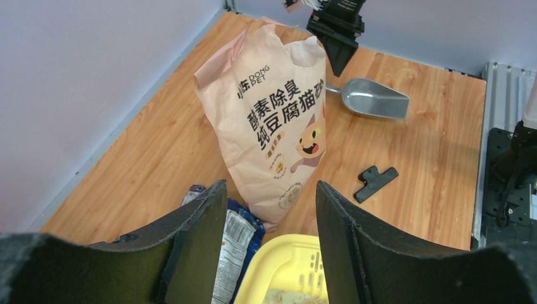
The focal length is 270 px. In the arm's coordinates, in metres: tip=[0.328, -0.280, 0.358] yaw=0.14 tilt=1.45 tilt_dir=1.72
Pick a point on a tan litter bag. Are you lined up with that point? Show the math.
Tan litter bag: pixel (259, 79)
Going straight down, the gripper lands at: (285, 266)
Offset right in the image ≈ -0.023 m
Offset up in the image ≈ 0.189 m
Image right, in the arm's axes = (cos(yaw), sin(yaw)) = (cos(0.14), sin(0.14)) = (0.990, 0.140)
Image up, in the arm's axes = (-sin(yaw), cos(yaw)) = (-0.140, 0.990)
Move = offset right × image right + offset up × image up = -0.023 × (0.990, 0.140) + 0.189 × (-0.140, 0.990) = (-0.049, 0.184) m
Target = tip + move = (0.328, -0.280) + (-0.049, 0.184) = (0.279, -0.096) m
Length of the move = √((-0.049)² + 0.184²) = 0.190 m
Lined up (within 0.02 m)? 0.190 ≥ 0.02, so no
